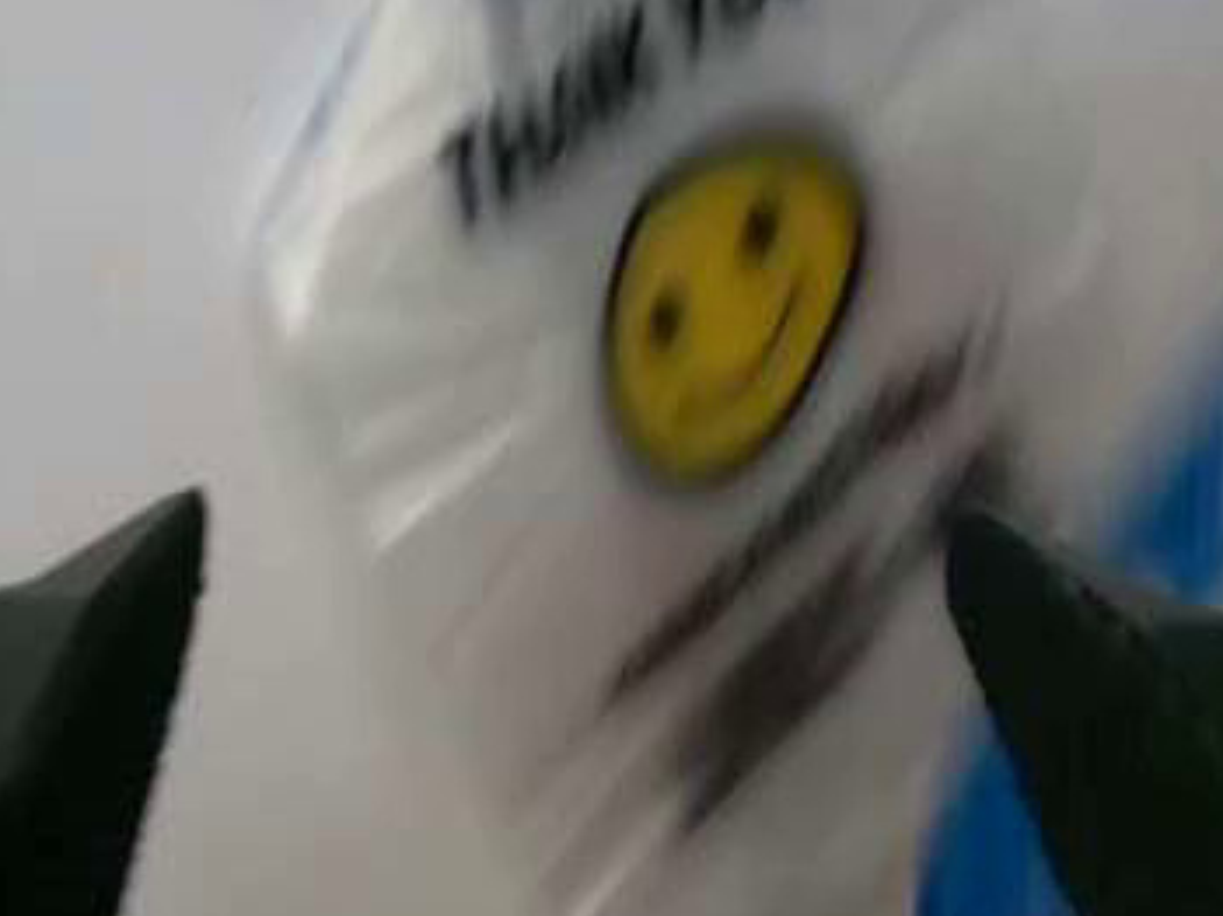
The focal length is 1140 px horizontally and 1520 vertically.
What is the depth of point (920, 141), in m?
0.413
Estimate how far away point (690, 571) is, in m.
0.436
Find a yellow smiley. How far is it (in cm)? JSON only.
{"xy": [735, 277], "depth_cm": 40.5}
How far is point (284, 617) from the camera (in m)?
0.415
